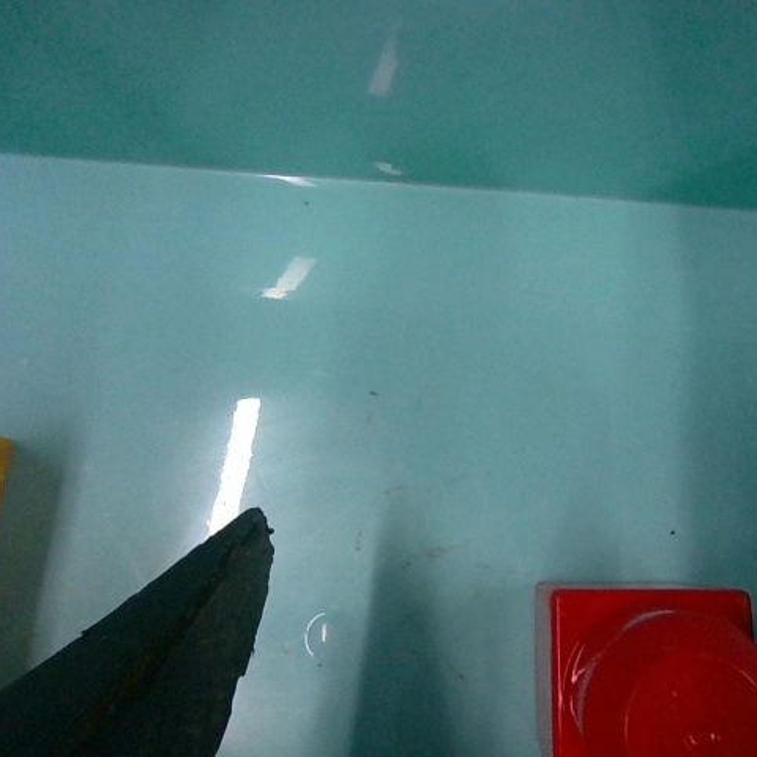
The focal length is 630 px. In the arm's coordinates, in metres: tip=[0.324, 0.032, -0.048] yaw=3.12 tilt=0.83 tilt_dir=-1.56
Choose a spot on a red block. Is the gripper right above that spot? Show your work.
Red block: pixel (663, 672)
Going straight down, the gripper lands at: (526, 546)
Offset right in the image ≈ 0.015 m
Offset up in the image ≈ -0.019 m
Image right, in the arm's axes = (cos(yaw), sin(yaw)) = (cos(3.12), sin(3.12)) = (-1.000, 0.022)
Image up, in the arm's axes = (-sin(yaw), cos(yaw)) = (-0.022, -1.000)
Move = offset right * image right + offset up * image up = 0.015 * (-1.000, 0.022) + (-0.019) * (-0.022, -1.000) = (-0.015, 0.019) m
Goal = tip + move = (0.324, 0.032) + (-0.015, 0.019) = (0.309, 0.051) m
Length of the move = sqrt((-0.015)^2 + 0.019^2) = 0.024 m
Lined up (within 0.02 m)? 0.024 >= 0.02, so no
